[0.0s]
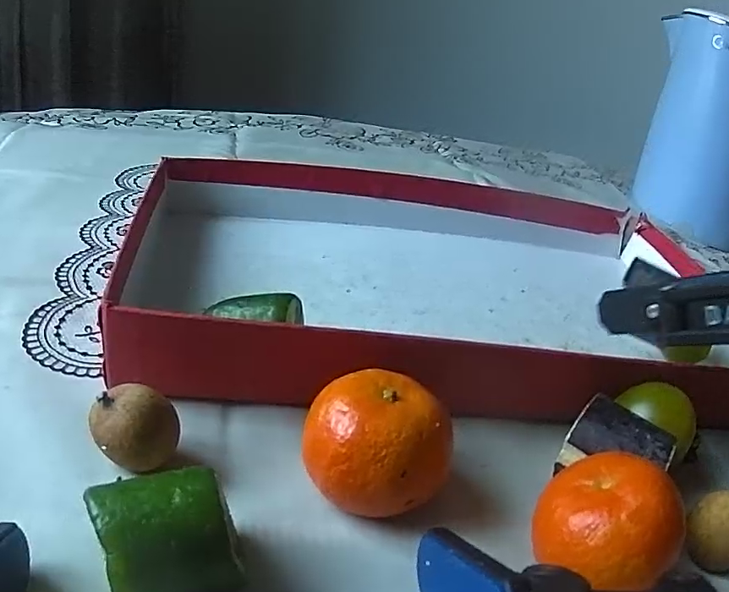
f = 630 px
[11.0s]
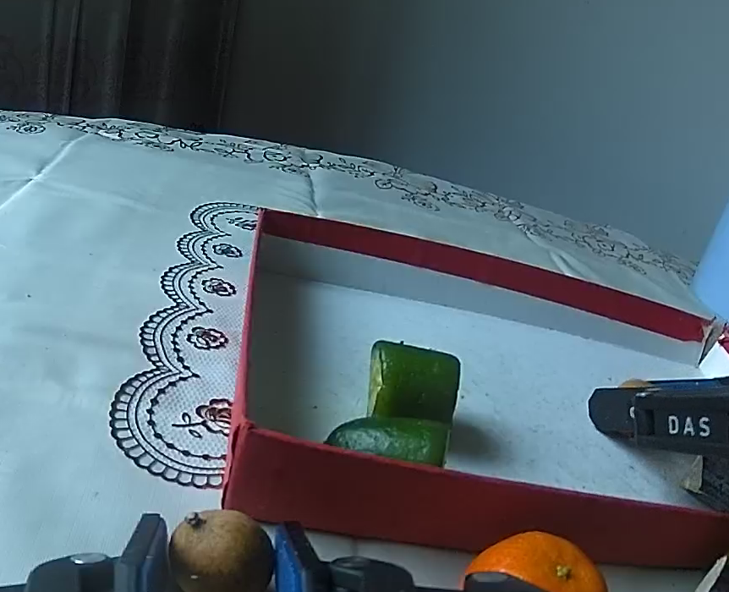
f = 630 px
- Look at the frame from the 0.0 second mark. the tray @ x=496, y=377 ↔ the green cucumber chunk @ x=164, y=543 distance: 133mm
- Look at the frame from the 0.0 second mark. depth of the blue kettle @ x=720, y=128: 543mm
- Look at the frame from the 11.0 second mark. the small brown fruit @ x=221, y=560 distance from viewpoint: 131mm
